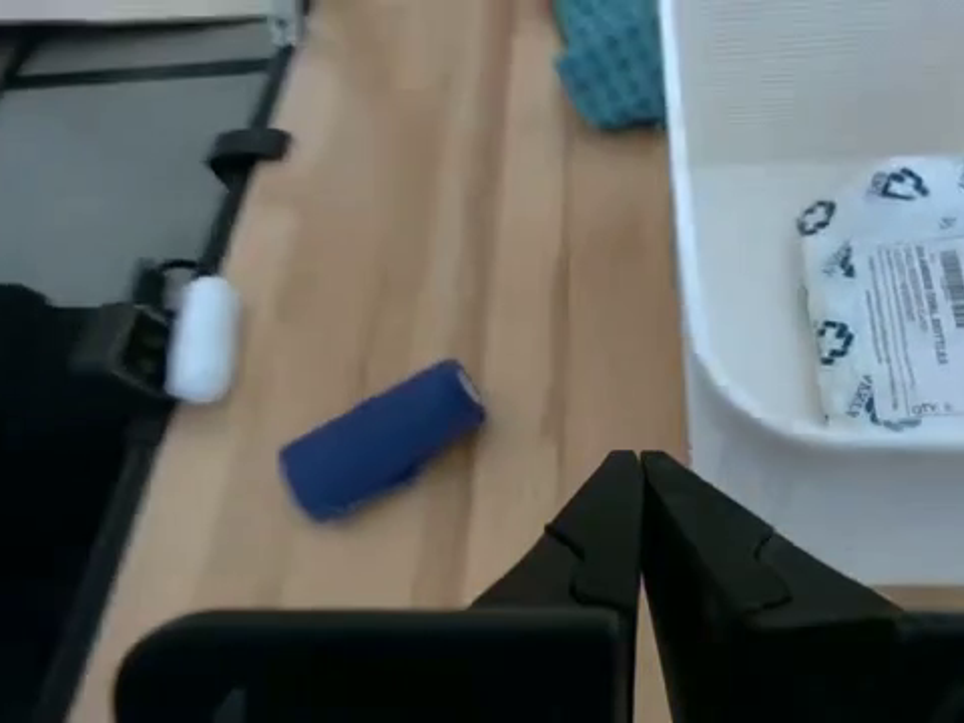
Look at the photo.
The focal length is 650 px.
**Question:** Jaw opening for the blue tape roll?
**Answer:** ~4.7cm.

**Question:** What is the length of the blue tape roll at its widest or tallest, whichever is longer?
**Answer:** ~10.7cm.

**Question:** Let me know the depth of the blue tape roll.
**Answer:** ~33.2cm.

